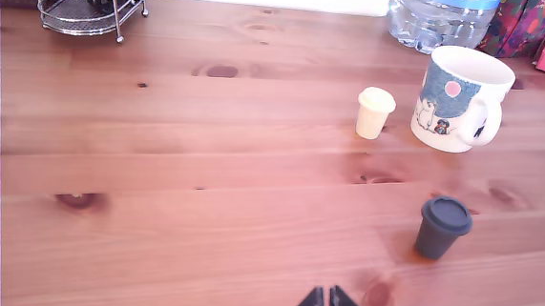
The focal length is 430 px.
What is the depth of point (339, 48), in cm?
56.2
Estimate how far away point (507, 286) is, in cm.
31.6
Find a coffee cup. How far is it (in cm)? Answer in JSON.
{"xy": [454, 99], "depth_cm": 40.8}
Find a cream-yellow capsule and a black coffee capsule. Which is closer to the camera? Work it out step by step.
Cream-yellow capsule: at (373, 113), depth: about 40.9 cm
Black coffee capsule: at (443, 227), depth: about 29.4 cm
Comparison: 29.4 < 40.9
Closer to the camera: black coffee capsule
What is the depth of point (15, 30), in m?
0.455
